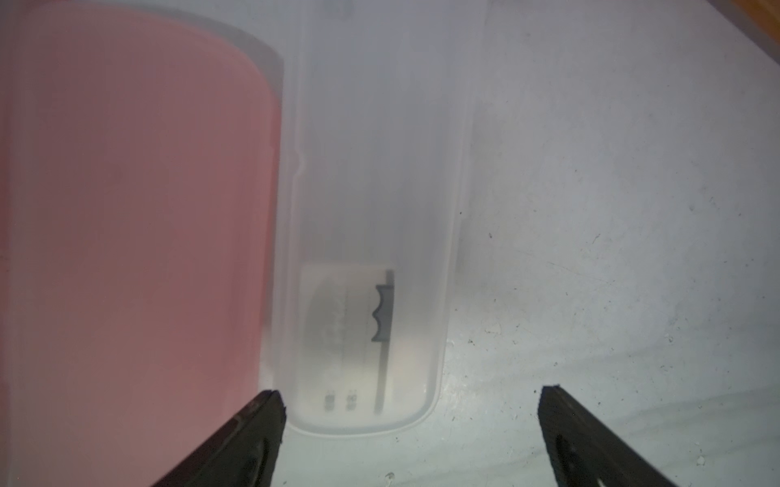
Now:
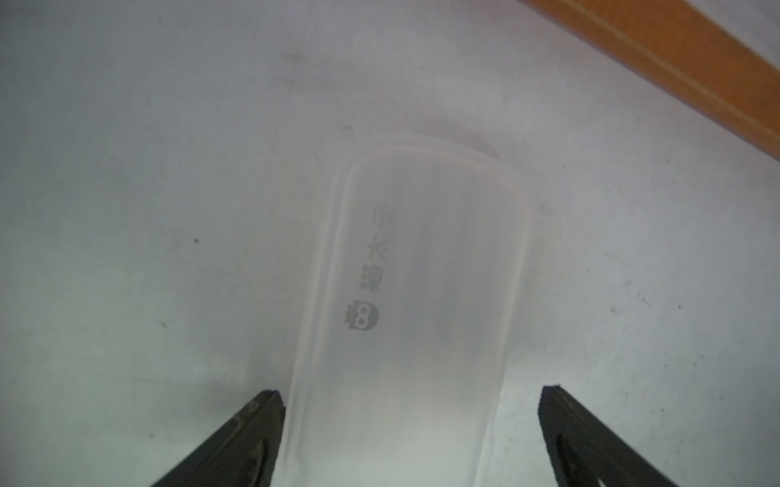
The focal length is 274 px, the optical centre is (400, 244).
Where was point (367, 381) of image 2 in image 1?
[520, 224]
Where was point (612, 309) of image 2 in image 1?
[686, 201]
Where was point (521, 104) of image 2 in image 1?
[642, 28]
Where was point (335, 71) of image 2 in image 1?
out of view
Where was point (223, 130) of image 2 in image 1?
[453, 17]
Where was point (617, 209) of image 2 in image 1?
[698, 121]
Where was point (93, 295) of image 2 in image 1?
[359, 126]
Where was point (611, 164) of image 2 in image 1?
[697, 85]
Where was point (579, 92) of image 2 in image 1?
[682, 24]
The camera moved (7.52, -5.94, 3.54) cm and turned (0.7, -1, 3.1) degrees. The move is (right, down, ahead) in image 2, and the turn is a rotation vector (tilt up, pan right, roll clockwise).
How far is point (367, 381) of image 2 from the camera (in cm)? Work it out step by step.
In image 1: (520, 224)
Lens distortion: small, but non-square pixels can throw off triangulation
Estimated depth ~ 10.3 cm
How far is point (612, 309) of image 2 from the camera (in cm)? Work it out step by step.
In image 1: (686, 201)
Lens distortion: small
Corrected for the turn = (686, 201) rotated by (-0.7, 1, -3.1) degrees = (693, 188)
Disparity in y = 188 - 309 = -121 px
Pixels from centre = 188 - 244 = -56 px
Depth = (focal length * move down - pixels from centre * move ahead) / disparity = (274 * (-5.94) - (-56) * 3.54) / (-121) = (-1627.56 - (-198.24)) / (-121) = -1429.32 / (-121) = 11.8 cm
